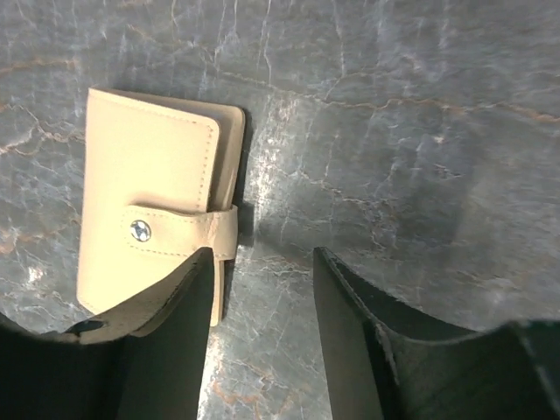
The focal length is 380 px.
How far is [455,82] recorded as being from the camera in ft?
0.438

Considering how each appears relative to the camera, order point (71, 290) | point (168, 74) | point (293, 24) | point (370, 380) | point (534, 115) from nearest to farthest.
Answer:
point (370, 380) → point (534, 115) → point (293, 24) → point (168, 74) → point (71, 290)

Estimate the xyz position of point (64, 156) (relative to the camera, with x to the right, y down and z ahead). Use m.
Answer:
(-0.117, -0.029, 0.200)

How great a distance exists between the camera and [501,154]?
133 millimetres

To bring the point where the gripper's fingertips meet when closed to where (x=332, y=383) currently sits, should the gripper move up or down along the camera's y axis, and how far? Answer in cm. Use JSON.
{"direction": "down", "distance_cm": 3.1}

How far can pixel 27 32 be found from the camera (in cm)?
19.4

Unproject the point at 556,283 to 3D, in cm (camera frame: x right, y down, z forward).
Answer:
(9.6, 2.5, 13.4)

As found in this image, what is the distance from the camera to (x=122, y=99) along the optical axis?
16.0 centimetres

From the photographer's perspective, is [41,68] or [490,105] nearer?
[490,105]

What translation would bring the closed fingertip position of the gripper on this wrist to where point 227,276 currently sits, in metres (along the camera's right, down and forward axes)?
(-0.018, 0.014, 0.029)

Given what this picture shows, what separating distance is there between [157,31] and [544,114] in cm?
15.6

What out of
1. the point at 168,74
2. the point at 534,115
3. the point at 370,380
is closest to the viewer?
the point at 370,380

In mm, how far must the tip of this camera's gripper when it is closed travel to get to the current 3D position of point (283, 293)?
30

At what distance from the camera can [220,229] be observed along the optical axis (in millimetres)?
159

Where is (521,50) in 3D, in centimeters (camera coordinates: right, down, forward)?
(7.9, -5.2, 12.6)

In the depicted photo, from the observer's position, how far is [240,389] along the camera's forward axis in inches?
7.40

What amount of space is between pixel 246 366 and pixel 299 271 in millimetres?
59

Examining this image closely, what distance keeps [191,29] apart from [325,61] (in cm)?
6.2

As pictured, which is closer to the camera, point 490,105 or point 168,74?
point 490,105

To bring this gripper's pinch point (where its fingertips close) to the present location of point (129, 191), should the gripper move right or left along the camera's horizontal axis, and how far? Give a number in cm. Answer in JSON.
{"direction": "left", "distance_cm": 5.9}

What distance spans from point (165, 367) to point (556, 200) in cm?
13.3

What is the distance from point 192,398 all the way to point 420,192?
105 mm

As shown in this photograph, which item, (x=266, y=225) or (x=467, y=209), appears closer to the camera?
(x=467, y=209)

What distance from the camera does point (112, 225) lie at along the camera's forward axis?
0.170 m

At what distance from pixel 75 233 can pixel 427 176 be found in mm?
184

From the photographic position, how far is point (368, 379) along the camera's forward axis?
6.8cm

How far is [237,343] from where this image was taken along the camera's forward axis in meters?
0.183
